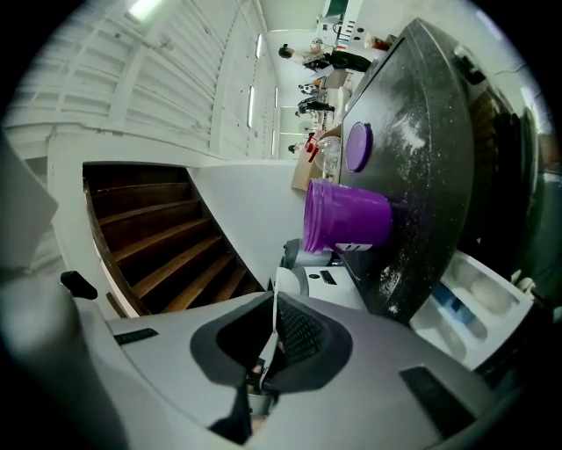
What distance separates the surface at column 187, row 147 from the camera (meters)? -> 1.251m.
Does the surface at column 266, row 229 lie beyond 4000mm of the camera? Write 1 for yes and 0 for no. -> 0
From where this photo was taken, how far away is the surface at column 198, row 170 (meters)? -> 1.534m.
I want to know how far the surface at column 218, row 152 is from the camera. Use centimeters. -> 194.5cm.
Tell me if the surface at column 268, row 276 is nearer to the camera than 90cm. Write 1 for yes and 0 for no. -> 0
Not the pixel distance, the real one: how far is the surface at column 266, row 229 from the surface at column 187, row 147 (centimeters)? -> 141.0cm.
